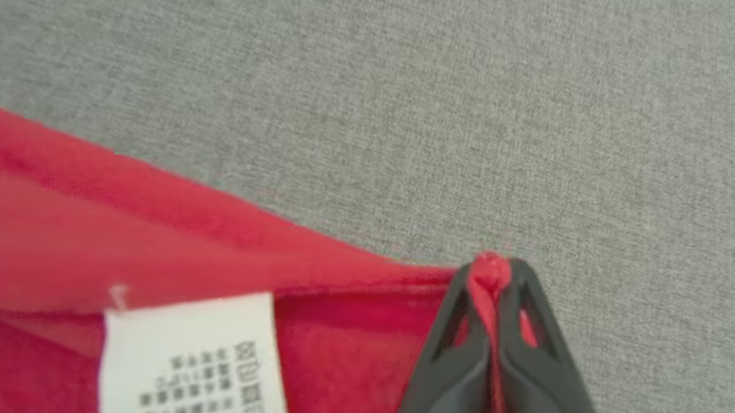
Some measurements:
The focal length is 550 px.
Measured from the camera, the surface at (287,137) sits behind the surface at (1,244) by 4.5 cm.
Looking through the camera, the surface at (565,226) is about 16.4 cm away.
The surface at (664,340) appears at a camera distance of 15.3 cm.
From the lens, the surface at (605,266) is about 16.0 cm away.
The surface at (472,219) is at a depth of 16.1 cm.
